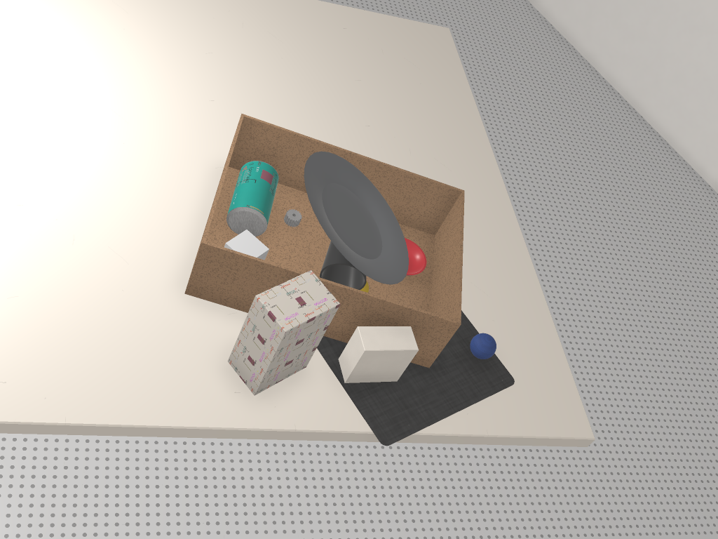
(1) Depth to the surface at (458, 244), please. Give it in m. Return JSON.
Solution: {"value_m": 1.45}
(2) Work out how far the can at (253, 198) is from the camera's viewpoint. Give it in m. Return JSON.
Solution: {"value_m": 1.42}
(3) the surface at (144, 197) vs the surface at (599, 324), which is further away
Return JSON.
Solution: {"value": "surface at (599, 324)"}
(4) Estimate the distance that separates the surface at (599, 324) and the ball at (483, 346). Give it in m. Return JSON.
Solution: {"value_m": 1.38}
(5) Straight-line distance, the surface at (458, 244) to the can at (253, 198) (m)? Return JSON.
Solution: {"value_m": 0.34}
(6) Compare the surface at (343, 363) with the surface at (297, 200): which one is closer to the camera? Return JSON.
Solution: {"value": "surface at (343, 363)"}
(7) Which is the more faraway one, the box at (378, 354) or the surface at (272, 217)? Return JSON.
Solution: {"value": "surface at (272, 217)"}
(8) Find the depth of the plate at (356, 217). Give it in m. Return JSON.
Solution: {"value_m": 1.42}
